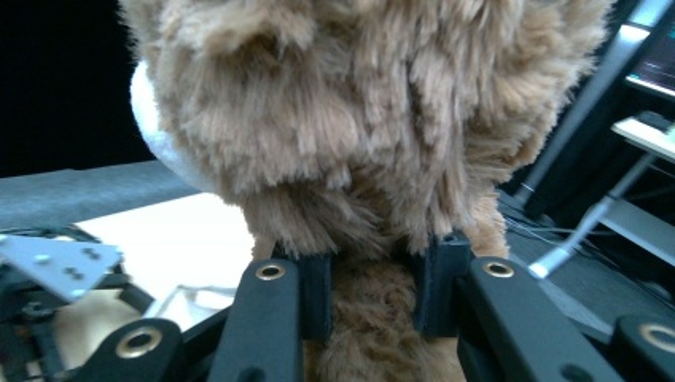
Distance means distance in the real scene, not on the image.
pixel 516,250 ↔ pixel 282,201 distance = 76.0 in.
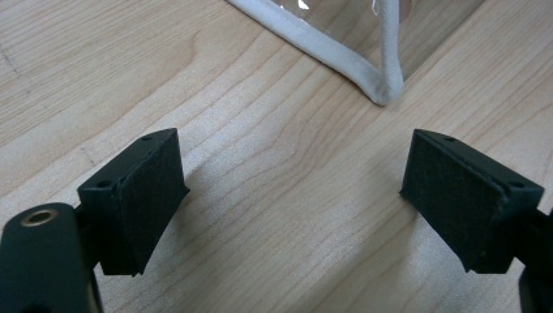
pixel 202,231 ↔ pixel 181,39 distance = 3.6 in.
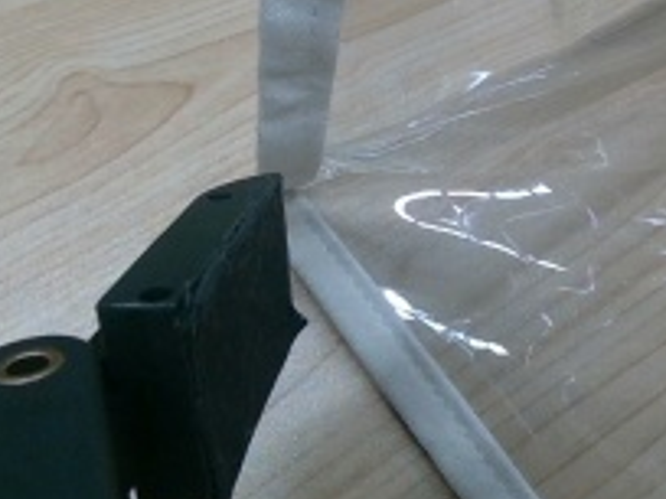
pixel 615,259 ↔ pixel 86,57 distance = 5.1 in.
